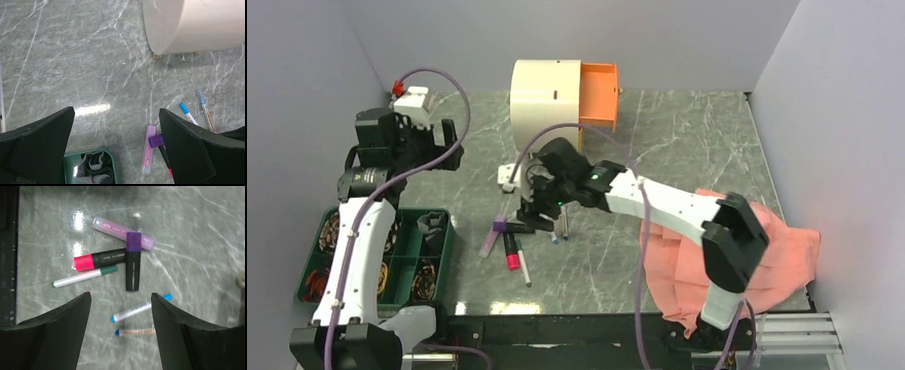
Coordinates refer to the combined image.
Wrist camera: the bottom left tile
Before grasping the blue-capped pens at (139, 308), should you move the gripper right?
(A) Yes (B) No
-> A
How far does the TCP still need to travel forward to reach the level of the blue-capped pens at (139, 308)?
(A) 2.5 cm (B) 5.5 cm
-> B
